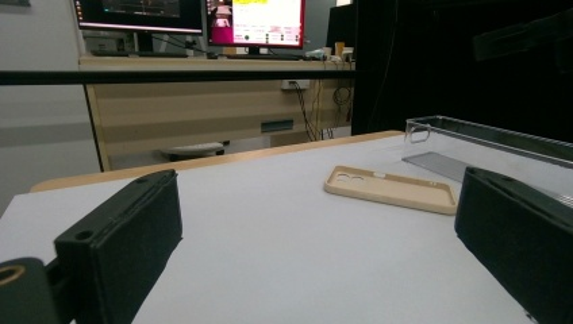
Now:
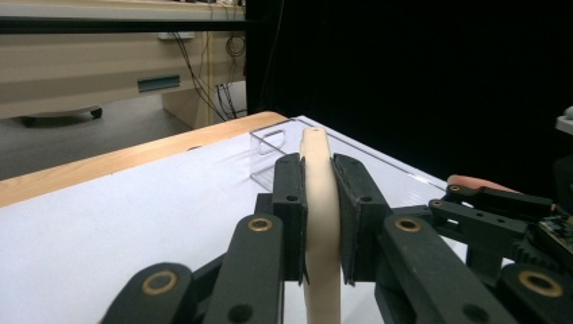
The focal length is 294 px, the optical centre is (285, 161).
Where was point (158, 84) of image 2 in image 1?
[277, 126]
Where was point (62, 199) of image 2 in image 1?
[270, 161]
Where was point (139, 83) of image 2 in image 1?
[263, 124]
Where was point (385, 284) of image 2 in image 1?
on the gripper
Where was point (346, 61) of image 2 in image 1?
[454, 101]
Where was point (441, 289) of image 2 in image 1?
on the gripper
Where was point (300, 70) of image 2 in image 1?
[404, 113]
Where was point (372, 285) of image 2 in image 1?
hidden
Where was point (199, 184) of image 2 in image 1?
[362, 161]
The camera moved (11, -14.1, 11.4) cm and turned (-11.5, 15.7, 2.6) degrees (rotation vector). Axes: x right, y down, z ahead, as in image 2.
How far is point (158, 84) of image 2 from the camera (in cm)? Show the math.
In image 1: (277, 126)
Lens distortion: small
Without the rotation = (277, 126) rotated by (11.5, -15.7, -2.6) degrees = (188, 63)
Shift in x = 188 - 158 = 30 px
Pixels from centre = 188 - 285 = -97 px
Depth = (focal length * move right - pixels from centre * move ahead) / shift = (294 * 11 - (-97) * 11.4) / 30 = (3234 - (-1105.8)) / 30 = 4339.8 / 30 = 144.7 cm
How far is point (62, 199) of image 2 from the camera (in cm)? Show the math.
In image 1: (270, 161)
Lens distortion: small
Without the rotation = (270, 161) rotated by (11.5, -15.7, -2.6) degrees = (183, 102)
Shift in x = 183 - 62 = 121 px
Pixels from centre = 183 - 285 = -102 px
Depth = (focal length * move right - pixels from centre * move ahead) / shift = (294 * 11 - (-102) * 11.4) / 121 = (3234 - (-1162.8)) / 121 = 4396.8 / 121 = 36.3 cm
